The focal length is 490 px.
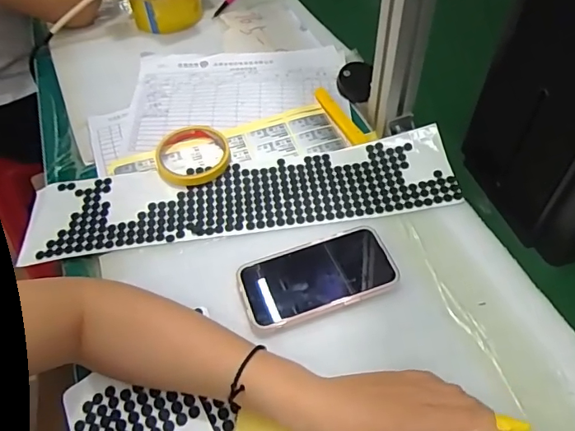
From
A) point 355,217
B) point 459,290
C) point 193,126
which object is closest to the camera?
point 459,290

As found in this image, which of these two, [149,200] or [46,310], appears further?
[149,200]

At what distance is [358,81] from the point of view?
2.174 feet

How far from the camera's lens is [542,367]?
427 mm

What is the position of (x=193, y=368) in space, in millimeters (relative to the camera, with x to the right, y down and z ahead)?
(-77, 124, 401)

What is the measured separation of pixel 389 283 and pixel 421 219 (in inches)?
3.68

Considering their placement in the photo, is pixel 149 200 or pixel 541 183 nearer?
pixel 541 183

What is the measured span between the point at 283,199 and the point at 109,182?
0.21 meters

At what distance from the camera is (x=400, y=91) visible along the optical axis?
57.4 centimetres

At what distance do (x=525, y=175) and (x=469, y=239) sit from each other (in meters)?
0.08

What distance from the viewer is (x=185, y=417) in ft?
1.35

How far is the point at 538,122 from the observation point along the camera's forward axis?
0.46 metres

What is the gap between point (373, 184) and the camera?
1.854 ft

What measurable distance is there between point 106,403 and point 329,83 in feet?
1.58

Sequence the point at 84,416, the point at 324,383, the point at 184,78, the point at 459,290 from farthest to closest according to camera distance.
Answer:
the point at 184,78 > the point at 459,290 > the point at 84,416 > the point at 324,383

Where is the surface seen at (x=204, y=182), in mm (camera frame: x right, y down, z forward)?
(-96, -39, 573)

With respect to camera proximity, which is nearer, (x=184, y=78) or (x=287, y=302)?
(x=287, y=302)

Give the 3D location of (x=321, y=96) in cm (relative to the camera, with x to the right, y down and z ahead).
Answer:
(4.6, -15.9, 65.7)

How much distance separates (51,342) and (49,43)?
54.3 centimetres

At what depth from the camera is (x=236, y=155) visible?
0.60m

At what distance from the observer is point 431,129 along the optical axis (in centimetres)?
57.9

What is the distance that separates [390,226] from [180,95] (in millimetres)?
346

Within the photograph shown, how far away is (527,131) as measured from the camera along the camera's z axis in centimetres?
47.8
